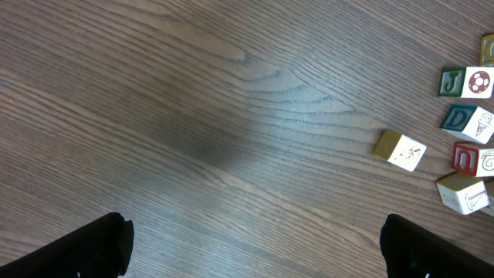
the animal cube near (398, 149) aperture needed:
29 millimetres
